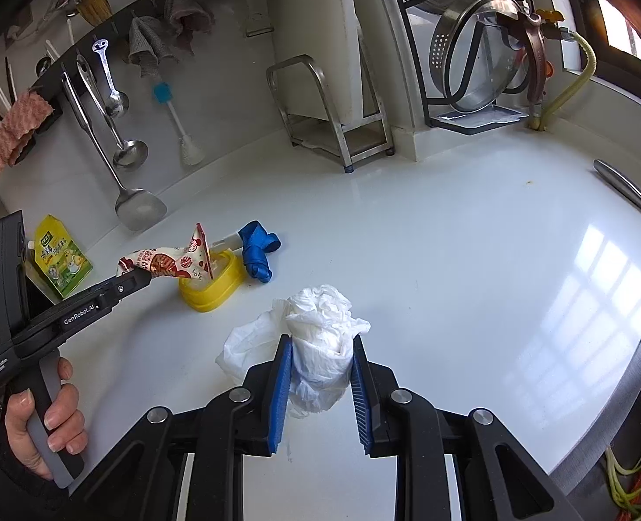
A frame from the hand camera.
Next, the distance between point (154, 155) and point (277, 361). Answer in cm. It's about 50.8 cm.
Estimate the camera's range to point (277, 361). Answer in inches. Looks like 3.7 in.
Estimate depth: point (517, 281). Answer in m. I'd estimate 0.163 m.
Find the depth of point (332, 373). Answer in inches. It's roughly 4.0 in from the lens.
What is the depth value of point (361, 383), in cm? I'd estimate 8.5 cm.
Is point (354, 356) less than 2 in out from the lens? No
